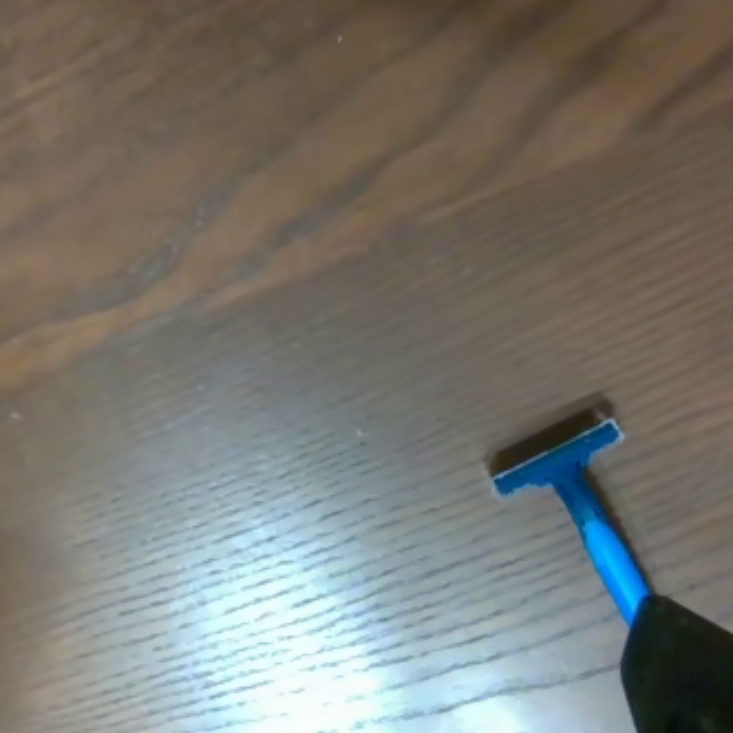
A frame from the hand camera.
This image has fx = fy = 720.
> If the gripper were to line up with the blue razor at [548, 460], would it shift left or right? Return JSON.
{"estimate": "right"}
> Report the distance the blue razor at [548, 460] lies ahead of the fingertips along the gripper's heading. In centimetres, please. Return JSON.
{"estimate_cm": 12.6}
